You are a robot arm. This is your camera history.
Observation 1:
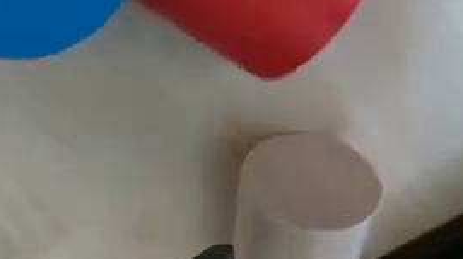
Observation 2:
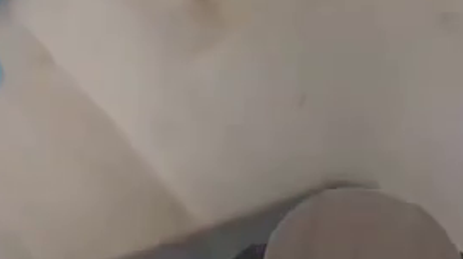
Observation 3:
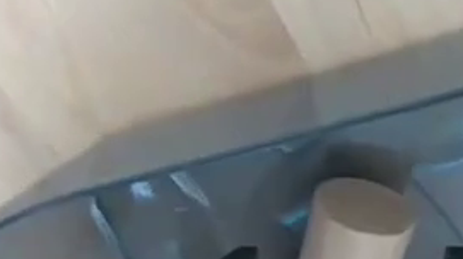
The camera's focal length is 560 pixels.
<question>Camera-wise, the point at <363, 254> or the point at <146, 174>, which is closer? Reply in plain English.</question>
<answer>The point at <363, 254>, it seems.</answer>
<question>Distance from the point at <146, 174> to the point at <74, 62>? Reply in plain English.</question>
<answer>Straight line: 4.2 centimeters.</answer>
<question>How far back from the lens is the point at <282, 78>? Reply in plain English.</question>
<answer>16.2 centimeters or so.</answer>
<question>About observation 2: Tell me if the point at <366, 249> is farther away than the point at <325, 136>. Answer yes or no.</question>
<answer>no</answer>
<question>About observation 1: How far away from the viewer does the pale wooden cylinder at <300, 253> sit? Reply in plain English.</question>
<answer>Maybe 11.1 centimeters.</answer>
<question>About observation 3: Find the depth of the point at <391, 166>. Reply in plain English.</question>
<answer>About 16.3 centimeters.</answer>
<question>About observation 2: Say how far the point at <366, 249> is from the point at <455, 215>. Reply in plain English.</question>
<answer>About 16.7 centimeters.</answer>
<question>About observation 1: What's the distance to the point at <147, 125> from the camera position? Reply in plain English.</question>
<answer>12.2 centimeters, roughly.</answer>
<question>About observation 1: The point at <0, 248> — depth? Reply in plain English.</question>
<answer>Somewhere near 14.5 centimeters.</answer>
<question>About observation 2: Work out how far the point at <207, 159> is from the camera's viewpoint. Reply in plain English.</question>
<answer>That's 25.1 centimeters.</answer>
